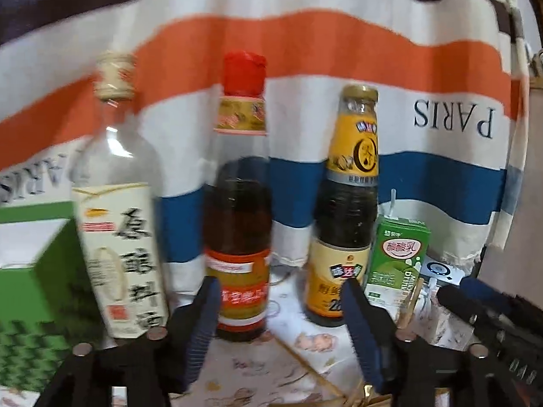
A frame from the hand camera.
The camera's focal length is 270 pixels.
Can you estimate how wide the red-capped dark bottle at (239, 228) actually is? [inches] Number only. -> 2.1
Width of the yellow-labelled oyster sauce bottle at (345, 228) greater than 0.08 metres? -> No
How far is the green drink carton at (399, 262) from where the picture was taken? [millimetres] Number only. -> 293
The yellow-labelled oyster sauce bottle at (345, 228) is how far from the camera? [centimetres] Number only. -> 23.3
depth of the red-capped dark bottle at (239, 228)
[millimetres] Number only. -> 208
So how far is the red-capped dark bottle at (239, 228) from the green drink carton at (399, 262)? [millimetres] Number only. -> 202
